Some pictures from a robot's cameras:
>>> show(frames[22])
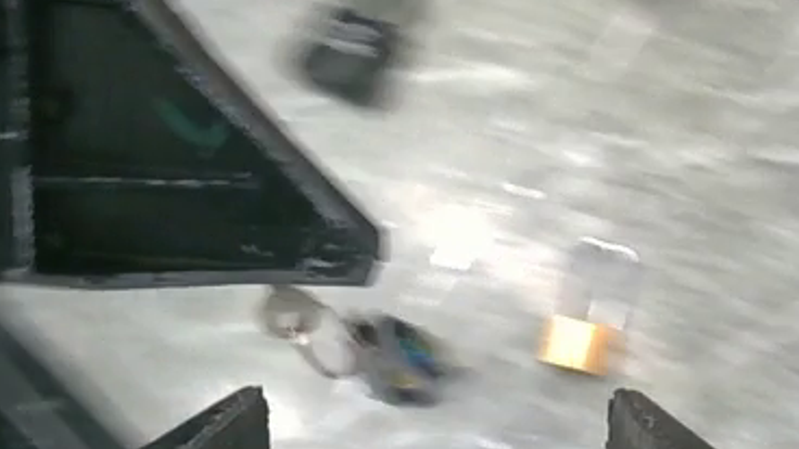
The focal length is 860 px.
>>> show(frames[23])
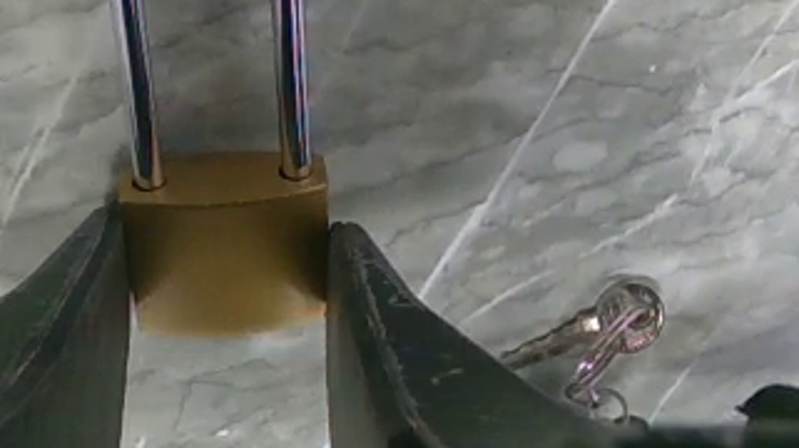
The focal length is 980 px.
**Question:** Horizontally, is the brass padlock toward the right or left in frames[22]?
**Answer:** right

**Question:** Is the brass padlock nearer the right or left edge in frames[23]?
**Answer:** left

